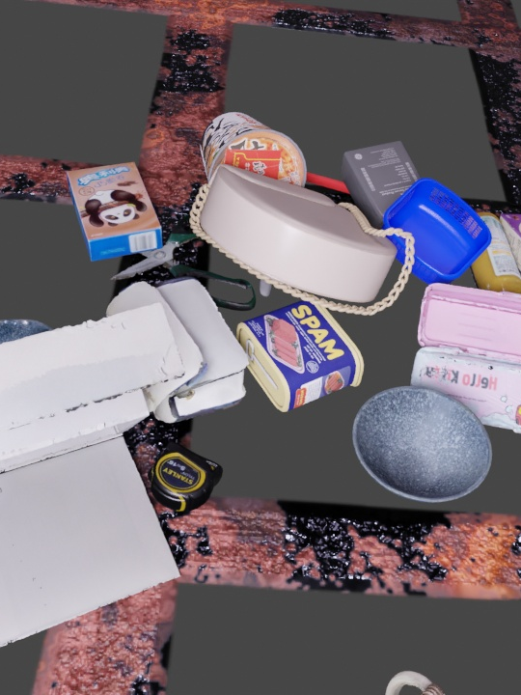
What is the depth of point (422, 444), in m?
0.84
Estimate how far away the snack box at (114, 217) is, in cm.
107.6
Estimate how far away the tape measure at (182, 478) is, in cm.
83.8
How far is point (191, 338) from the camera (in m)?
0.88
